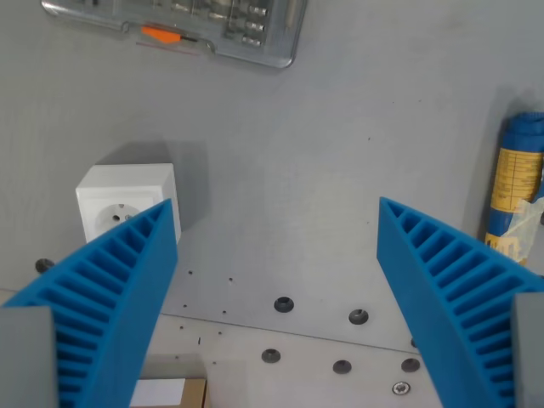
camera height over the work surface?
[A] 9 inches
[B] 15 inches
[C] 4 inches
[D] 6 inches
B
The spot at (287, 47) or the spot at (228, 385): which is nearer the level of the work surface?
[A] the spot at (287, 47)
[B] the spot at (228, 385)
B
